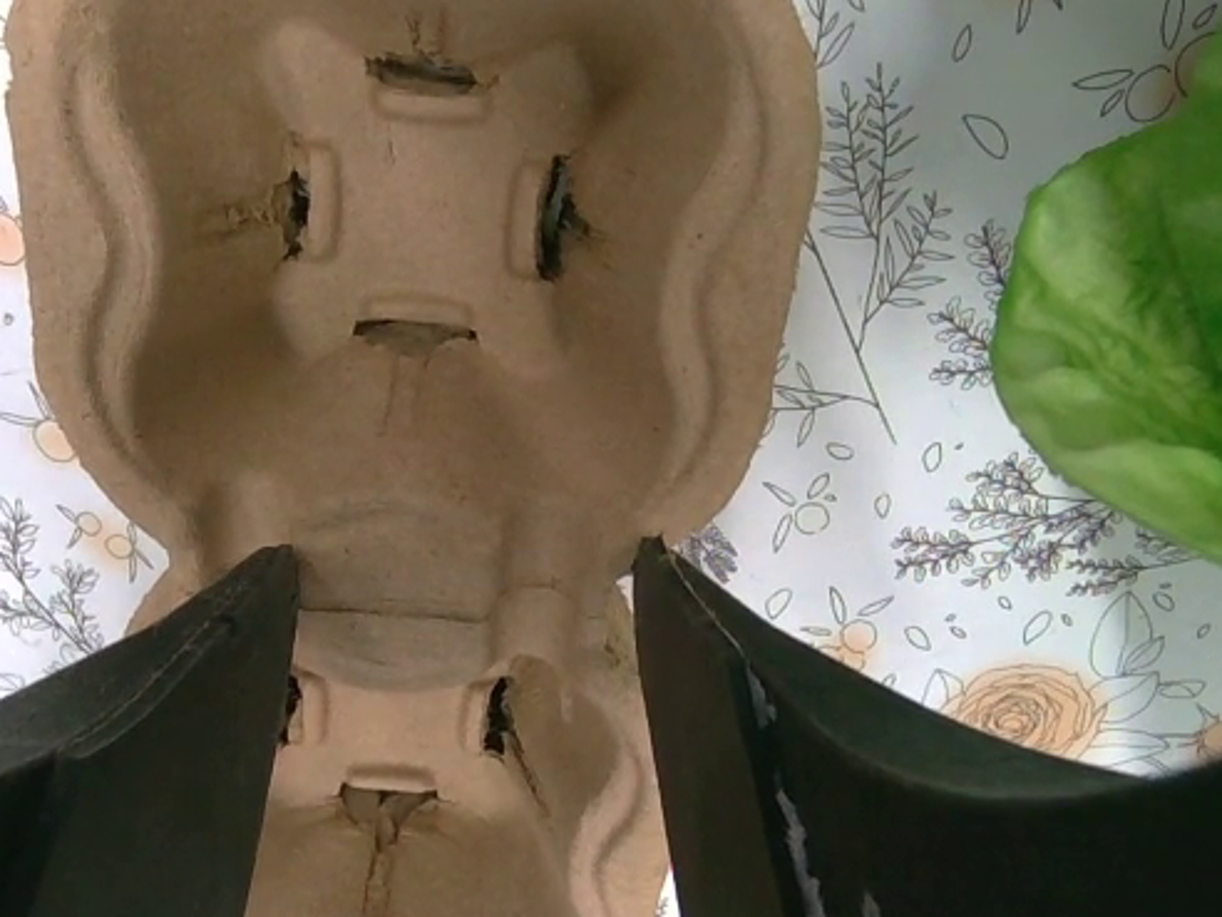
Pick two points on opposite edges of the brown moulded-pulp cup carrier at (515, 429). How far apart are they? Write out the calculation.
Actual span ≈ 10.0 cm
Opposite edges: (68, 429), (761, 429)
Span in pixels = 761 - 68 = 693 px
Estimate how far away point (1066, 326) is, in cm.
11.4
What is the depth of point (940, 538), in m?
0.22
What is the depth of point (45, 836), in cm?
6.4
